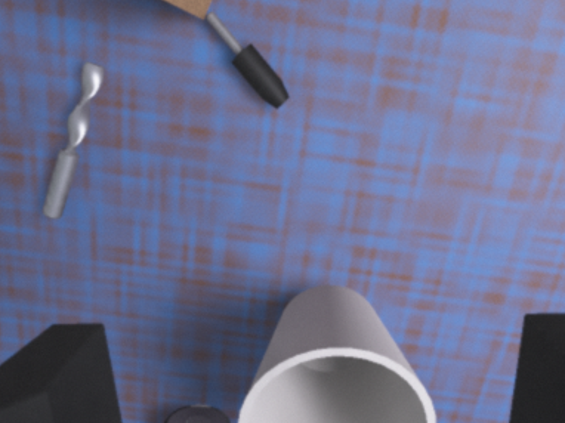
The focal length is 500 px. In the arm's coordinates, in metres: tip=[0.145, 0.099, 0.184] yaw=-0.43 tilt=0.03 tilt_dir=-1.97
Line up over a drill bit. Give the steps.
Drill bit: at (74, 138)
Spot straight below the gripper: (310, 191)
Offset right in the image ≈ -0.098 m
Offset up in the image ≈ 0.027 m
Image right, in the arm's axes = (cos(yaw), sin(yaw)) = (cos(-0.43), sin(-0.43)) = (0.909, -0.417)
Image up, in the arm's axes = (-sin(yaw), cos(yaw)) = (0.417, 0.909)
Move = offset right · image right + offset up · image up = -0.098 · (0.909, -0.417) + 0.027 · (0.417, 0.909) = (-0.078, 0.065) m
Goal = tip + move = (0.145, 0.099) + (-0.078, 0.065) = (0.067, 0.164) m
Distance to move = √((-0.078)² + 0.065²) = 0.102 m
Lined up before the move (within 0.02 m)? 0.102 ≥ 0.02, so no
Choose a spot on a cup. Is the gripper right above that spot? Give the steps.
Cup: at (335, 405)
Spot straight below the gripper: (310, 191)
Offset right in the image ≈ 0.008 m
Offset up in the image ≈ -0.095 m
Image right, in the arm's axes = (cos(yaw), sin(yaw)) = (cos(-0.43), sin(-0.43)) = (0.909, -0.417)
Image up, in the arm's axes = (-sin(yaw), cos(yaw)) = (0.417, 0.909)
Move = offset right · image right + offset up · image up = 0.008 · (0.909, -0.417) + (-0.095) · (0.417, 0.909) = (-0.032, -0.090) m
Goal = tip + move = (0.145, 0.099) + (-0.032, -0.090) = (0.113, 0.009) m
Distance to move = √((-0.032)² + (-0.090)²) = 0.096 m
Lined up (within 0.02 m)? 0.096 ≥ 0.02, so no
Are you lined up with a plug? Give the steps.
Plug: at (252, 67)
Spot straight below the gripper: (310, 191)
Offset right in the image ≈ -0.022 m
Offset up in the image ≈ 0.052 m
Image right, in the arm's axes = (cos(yaw), sin(yaw)) = (cos(-0.43), sin(-0.43)) = (0.909, -0.417)
Image up, in the arm's axes = (-sin(yaw), cos(yaw)) = (0.417, 0.909)
Move = offset right · image right + offset up · image up = -0.022 · (0.909, -0.417) + 0.052 · (0.417, 0.909) = (0.002, 0.056) m
Goal = tip + move = (0.145, 0.099) + (0.002, 0.056) = (0.147, 0.155) m
Distance to move = √(0.002² + 0.056²) = 0.056 m
Lined up (within 0.02 m)? 0.056 ≥ 0.02, so no
